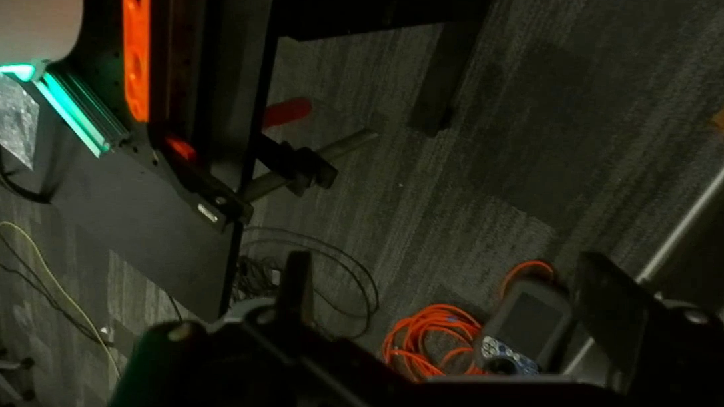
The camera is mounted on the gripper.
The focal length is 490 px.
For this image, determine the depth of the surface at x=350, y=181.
Somewhere near 137.2 cm.
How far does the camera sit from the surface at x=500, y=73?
107.1 cm.
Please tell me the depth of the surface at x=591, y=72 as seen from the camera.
Somewhere near 98.9 cm.
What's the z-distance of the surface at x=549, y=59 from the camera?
It's about 101.6 cm away.
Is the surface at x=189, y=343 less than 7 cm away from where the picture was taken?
no
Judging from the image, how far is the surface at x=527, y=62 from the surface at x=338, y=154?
roughly 71.1 cm
